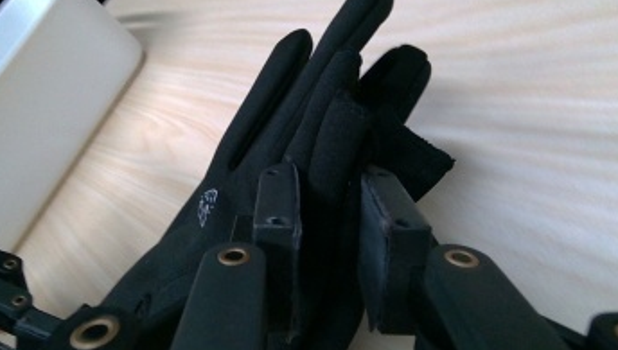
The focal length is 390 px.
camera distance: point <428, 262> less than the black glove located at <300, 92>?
yes
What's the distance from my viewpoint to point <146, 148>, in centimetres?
30.7 centimetres
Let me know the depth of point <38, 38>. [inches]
11.7 inches
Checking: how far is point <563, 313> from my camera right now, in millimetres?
132 millimetres
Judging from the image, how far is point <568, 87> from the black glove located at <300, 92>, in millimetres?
115 millimetres
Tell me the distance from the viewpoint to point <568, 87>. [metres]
0.165 metres
